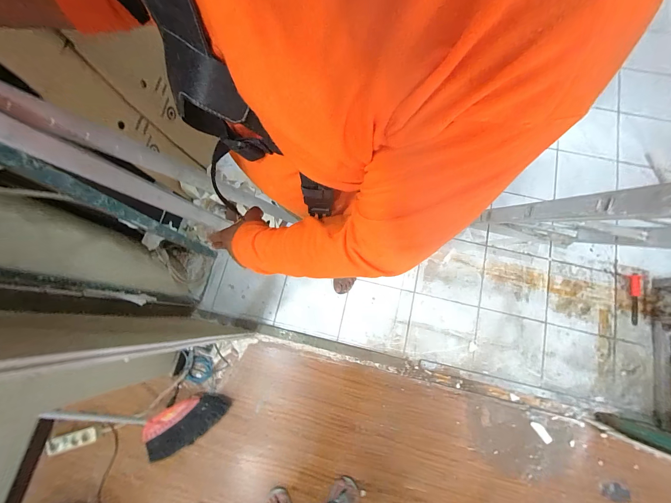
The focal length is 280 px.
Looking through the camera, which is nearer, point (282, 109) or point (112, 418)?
point (282, 109)

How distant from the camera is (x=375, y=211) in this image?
10.27 inches

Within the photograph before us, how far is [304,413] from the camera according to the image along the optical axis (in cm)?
117.6

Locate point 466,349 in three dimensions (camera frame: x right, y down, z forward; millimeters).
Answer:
(582, 435, 1255)

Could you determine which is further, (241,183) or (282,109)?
(241,183)

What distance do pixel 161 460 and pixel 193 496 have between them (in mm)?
190

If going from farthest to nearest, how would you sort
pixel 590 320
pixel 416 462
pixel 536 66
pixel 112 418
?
pixel 590 320 > pixel 416 462 > pixel 112 418 > pixel 536 66

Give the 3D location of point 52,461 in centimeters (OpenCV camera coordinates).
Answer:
(-115.2, 85.6, 115.5)

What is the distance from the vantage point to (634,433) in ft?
3.464

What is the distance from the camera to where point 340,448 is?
114.1 centimetres

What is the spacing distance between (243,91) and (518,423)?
1524 millimetres

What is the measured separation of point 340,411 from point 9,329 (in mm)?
1093

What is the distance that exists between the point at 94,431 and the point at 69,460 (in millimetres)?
222

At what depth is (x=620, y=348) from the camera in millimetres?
1232

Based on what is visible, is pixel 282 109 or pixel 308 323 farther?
pixel 308 323

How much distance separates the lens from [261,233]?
43.9 centimetres

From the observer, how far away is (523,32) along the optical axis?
123mm

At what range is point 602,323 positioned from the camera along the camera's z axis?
4.140 feet

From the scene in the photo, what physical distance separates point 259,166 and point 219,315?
42.68 inches

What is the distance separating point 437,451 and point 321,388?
53.1 centimetres

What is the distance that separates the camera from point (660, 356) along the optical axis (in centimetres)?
121.6

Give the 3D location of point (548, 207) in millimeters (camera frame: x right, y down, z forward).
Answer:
(601, -125, 801)

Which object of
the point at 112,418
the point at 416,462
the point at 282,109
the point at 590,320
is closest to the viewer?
the point at 282,109
